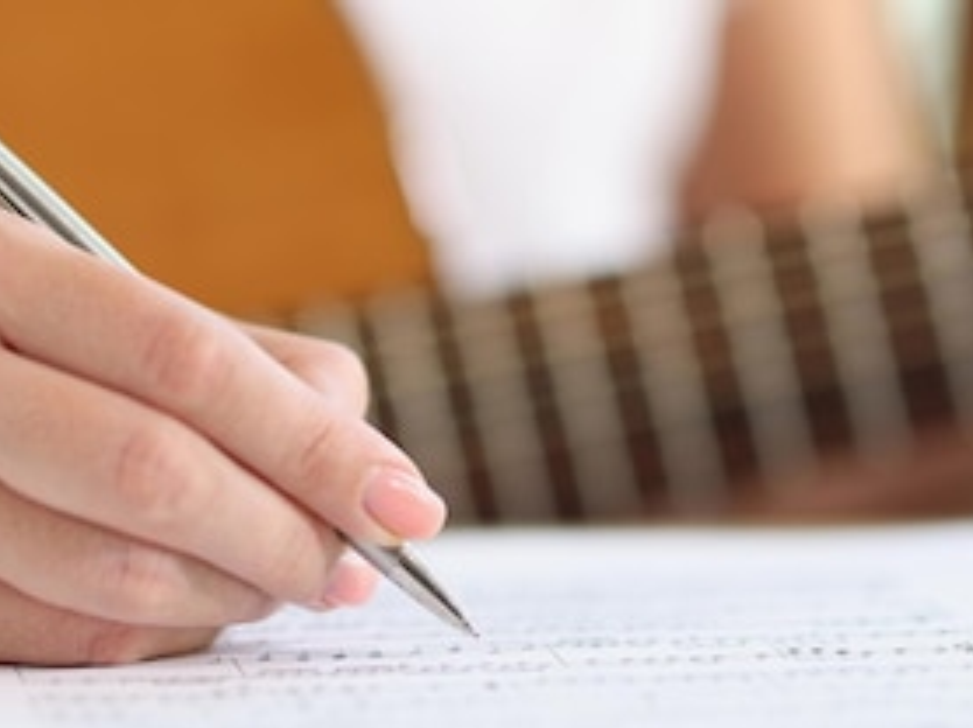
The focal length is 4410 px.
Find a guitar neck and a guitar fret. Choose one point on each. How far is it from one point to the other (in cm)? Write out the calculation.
Guitar neck: at (922, 309), depth ≈ 94.4 cm
Guitar fret: at (757, 341), depth ≈ 93.8 cm
Difference in the image plane ≈ 3.6 cm
Depth difference = 94.4 - 93.8 = 0.6 cm
Straight-line distance = sqrt(difference in the image plane^2 + depth difference^2) = sqrt(3.6^2 + 0.6^2) = 3.6 cm
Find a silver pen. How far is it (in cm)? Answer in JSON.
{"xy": [47, 208], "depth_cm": 62.1}
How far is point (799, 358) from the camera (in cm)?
93.9
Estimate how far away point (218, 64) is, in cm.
97.7
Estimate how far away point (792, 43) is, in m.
1.161
